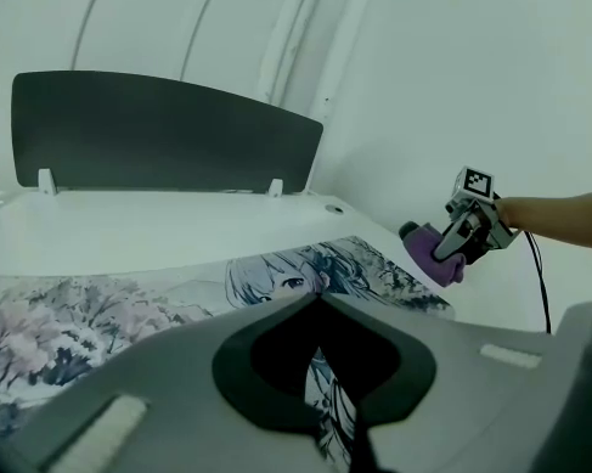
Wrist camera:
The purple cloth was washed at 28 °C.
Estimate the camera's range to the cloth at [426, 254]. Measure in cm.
27.3

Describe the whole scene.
A white desk holds a long mat printed with an anime-style character and pink blossoms, with a dark panel standing along the back edge. On the right, an arm reaches in with a gripper device that has a black-and-white marker on it and holds something purple. The camera's own gripper fills the foreground, and pale walls are behind the desk.

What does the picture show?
A wide-angle view of a white desk with an illustrated mat, a dark upright panel, and an arm with a gripper device holding a purple cloth.

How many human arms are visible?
One

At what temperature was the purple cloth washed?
28 °C

